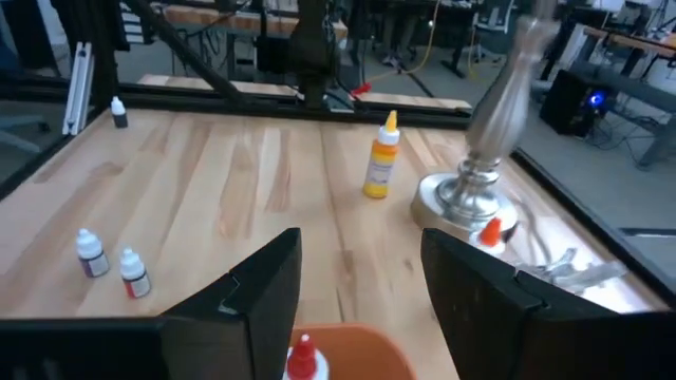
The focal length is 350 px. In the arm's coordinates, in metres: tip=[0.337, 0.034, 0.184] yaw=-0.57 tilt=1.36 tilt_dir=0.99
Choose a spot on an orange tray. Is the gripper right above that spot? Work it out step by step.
Orange tray: pixel (362, 354)
Going straight down, the gripper lands: below the image
Error right in the image ≈ 0.015 m
Error up in the image ≈ 0.044 m
Image right, in the arm's axes = (cos(yaw), sin(yaw)) = (cos(-0.57), sin(-0.57)) = (0.842, -0.540)
Image up, in the arm's axes = (-sin(yaw), cos(yaw)) = (0.540, 0.842)
Move = error right * image right + error up * image up = 0.015 * (0.842, -0.540) + 0.044 * (0.540, 0.842) = (0.036, 0.029) m
Goal = tip + move = (0.337, 0.034) + (0.036, 0.029) = (0.373, 0.063) m
Distance to move = sqrt(0.036^2 + 0.029^2) = 0.046 m
Lined up (within 0.02 m)? 0.046 >= 0.02, so no
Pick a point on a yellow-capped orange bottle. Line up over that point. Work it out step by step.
Yellow-capped orange bottle: pixel (386, 144)
Going straight down, the gripper lands: below the image
Error right in the image ≈ 0.057 m
Error up in the image ≈ 0.309 m
Image right, in the arm's axes = (cos(yaw), sin(yaw)) = (cos(-0.57), sin(-0.57)) = (0.842, -0.540)
Image up, in the arm's axes = (-sin(yaw), cos(yaw)) = (0.540, 0.842)
Move = error right * image right + error up * image up = 0.057 * (0.842, -0.540) + 0.309 * (0.540, 0.842) = (0.215, 0.229) m
Goal = tip + move = (0.337, 0.034) + (0.215, 0.229) = (0.552, 0.263) m
Distance to move = sqrt(0.215^2 + 0.229^2) = 0.314 m
Lined up to begin with (within 0.02 m)? 0.314 >= 0.02, so no
